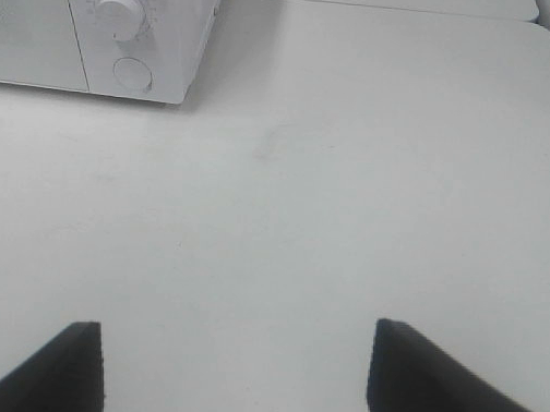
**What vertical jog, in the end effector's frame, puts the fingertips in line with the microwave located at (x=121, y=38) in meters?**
Move 0.051 meters up.

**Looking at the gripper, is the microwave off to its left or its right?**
Left!

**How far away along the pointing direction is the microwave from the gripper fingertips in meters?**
Estimated 0.371 meters.

